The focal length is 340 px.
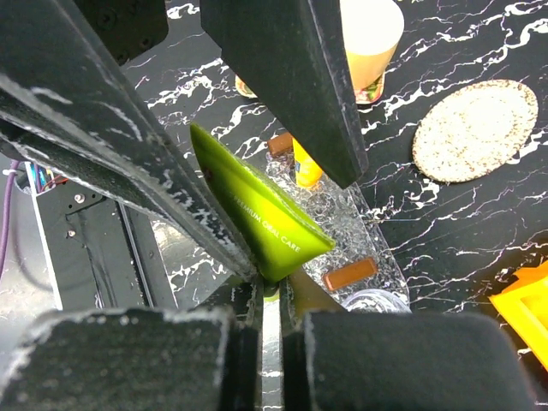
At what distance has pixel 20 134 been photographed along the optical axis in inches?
3.61

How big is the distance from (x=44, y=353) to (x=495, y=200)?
0.509 meters

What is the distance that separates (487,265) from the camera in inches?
16.69

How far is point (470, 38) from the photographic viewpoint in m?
0.478

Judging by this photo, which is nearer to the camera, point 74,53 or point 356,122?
point 74,53

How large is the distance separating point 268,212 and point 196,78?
0.503m

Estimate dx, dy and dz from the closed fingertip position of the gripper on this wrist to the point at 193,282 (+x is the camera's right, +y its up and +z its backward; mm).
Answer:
(-115, -83, -320)

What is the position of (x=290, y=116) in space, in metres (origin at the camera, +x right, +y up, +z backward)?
(0.004, 0.030, -0.109)

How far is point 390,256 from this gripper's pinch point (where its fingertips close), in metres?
0.330

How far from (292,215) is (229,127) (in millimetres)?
448

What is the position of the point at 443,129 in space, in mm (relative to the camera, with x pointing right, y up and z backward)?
(226, 108, -455)

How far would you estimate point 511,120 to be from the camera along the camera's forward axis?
0.445 meters

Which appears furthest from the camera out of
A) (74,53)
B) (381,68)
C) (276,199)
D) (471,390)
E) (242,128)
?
(242,128)

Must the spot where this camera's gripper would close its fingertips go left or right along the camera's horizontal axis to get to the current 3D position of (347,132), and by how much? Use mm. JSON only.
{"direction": "right", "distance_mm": 21}

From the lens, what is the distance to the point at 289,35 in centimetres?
8.5

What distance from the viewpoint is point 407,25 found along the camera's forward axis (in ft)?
1.620

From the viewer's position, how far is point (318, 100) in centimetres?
9.2

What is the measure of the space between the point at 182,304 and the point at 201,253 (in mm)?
75

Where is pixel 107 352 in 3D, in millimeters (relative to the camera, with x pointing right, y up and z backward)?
(-16, -14, -32)

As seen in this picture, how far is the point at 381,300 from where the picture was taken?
0.359m

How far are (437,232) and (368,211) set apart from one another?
9.3 cm

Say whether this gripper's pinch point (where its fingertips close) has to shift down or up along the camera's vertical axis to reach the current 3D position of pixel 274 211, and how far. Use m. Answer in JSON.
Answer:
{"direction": "up", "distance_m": 0.019}

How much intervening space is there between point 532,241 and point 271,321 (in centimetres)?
35.1

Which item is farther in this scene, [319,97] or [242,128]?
[242,128]

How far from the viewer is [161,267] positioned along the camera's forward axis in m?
0.480

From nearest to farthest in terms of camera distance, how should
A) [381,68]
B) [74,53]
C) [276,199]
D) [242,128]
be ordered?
[74,53] → [276,199] → [381,68] → [242,128]

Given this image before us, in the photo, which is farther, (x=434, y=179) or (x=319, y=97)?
(x=434, y=179)
